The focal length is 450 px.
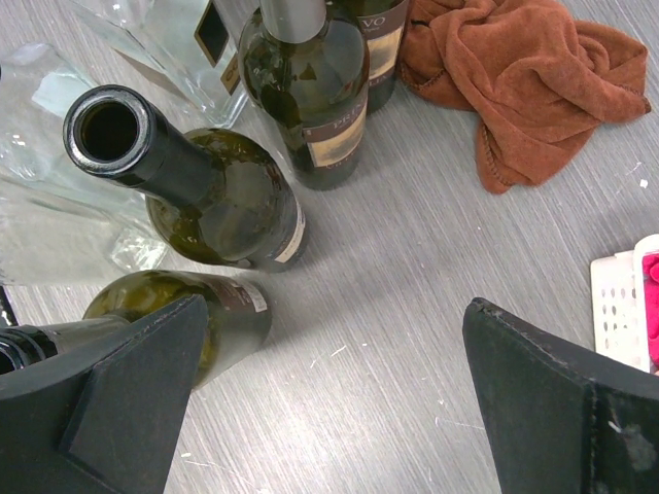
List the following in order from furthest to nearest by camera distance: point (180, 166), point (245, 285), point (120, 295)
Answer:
point (245, 285)
point (120, 295)
point (180, 166)

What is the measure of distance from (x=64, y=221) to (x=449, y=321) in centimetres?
31.8

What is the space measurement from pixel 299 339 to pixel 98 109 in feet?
1.011

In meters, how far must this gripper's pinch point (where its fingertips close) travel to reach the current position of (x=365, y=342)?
0.274

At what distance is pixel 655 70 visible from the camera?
0.421m

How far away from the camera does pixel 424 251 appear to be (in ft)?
1.370

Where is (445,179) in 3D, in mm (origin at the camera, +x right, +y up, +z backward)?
(111, 64, -422)

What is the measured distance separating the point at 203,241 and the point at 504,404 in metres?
0.167

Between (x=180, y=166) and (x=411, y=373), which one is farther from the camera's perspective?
(x=411, y=373)

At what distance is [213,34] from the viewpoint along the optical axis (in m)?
0.320

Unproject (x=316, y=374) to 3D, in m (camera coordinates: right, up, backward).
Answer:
(-0.012, -0.118, -0.412)

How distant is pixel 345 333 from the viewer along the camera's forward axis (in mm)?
414

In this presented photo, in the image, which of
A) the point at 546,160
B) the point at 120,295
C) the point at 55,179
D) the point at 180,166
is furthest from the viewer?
the point at 546,160

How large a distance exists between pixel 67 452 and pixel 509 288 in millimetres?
396

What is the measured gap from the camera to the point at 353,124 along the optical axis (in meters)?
0.283

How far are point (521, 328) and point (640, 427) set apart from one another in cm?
4.8

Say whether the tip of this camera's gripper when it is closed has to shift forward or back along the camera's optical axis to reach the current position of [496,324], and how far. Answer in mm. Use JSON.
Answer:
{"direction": "back", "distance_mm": 32}

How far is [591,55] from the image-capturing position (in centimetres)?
40.6

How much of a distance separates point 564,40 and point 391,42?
0.168 metres

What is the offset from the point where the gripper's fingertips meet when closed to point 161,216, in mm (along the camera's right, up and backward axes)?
(-86, 35, -79)

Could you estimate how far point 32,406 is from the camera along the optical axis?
6.8 cm

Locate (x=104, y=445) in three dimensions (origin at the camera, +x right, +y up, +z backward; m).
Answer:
(-0.045, -0.039, -0.088)

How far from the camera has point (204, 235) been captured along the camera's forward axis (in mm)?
227

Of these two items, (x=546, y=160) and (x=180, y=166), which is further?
(x=546, y=160)

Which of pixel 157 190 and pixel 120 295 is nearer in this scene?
pixel 157 190

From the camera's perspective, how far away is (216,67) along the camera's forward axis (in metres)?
0.349

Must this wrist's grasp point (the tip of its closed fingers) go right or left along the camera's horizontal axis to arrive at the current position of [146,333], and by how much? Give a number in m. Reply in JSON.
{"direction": "left", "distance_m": 0.045}
